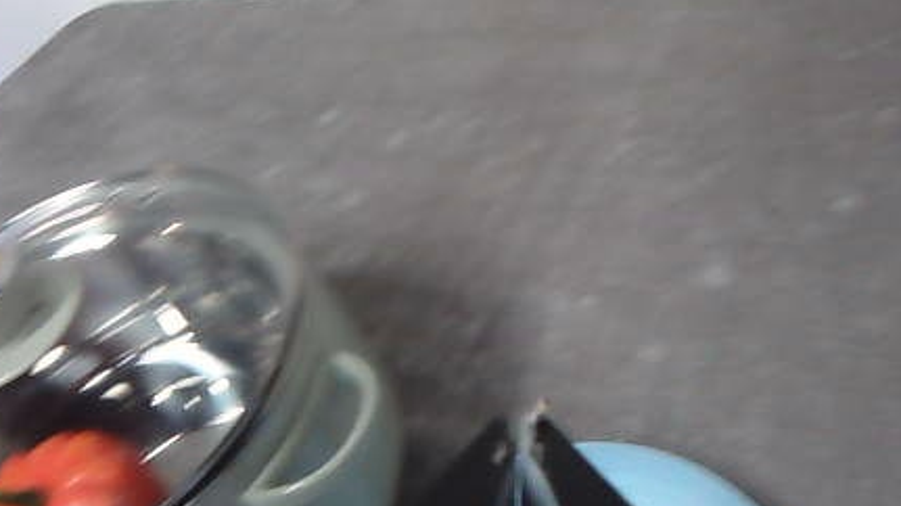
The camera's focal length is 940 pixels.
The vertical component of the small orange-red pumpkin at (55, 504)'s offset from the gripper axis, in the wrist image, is 169 mm down.
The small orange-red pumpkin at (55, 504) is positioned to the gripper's left.
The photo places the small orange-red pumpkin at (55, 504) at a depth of 400 mm.
